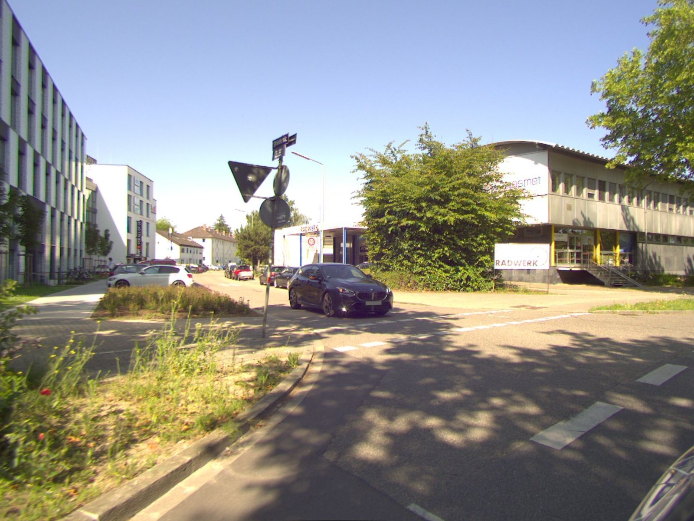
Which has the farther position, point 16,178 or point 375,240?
point 16,178

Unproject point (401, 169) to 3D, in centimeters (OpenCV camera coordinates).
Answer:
(322, -511, 2536)

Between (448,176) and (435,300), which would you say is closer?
(435,300)

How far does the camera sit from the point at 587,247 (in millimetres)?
32291

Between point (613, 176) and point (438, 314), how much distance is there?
27.9 m

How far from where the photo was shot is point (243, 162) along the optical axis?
8183 mm

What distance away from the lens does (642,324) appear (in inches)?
415

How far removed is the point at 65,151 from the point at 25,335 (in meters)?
48.2

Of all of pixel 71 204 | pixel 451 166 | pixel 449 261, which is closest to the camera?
pixel 451 166

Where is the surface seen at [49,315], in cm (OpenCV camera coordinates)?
(-701, 125, 1002)

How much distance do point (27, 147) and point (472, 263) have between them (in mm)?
34070

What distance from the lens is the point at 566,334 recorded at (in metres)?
8.73

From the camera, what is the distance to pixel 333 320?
10.3m

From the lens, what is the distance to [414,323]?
9.99 m

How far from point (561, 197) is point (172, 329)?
90.1 feet

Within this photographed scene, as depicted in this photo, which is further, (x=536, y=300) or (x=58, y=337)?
(x=536, y=300)

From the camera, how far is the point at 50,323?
8.70m

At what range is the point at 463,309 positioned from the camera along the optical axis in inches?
540

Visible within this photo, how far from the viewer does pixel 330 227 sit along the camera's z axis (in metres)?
40.2

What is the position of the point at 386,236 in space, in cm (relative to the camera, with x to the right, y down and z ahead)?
(213, -122, 2327)

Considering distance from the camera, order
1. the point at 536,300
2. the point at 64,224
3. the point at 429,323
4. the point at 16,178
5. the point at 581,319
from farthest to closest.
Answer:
1. the point at 64,224
2. the point at 16,178
3. the point at 536,300
4. the point at 581,319
5. the point at 429,323

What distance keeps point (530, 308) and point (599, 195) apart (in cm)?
2201

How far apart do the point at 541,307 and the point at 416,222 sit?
8260 mm
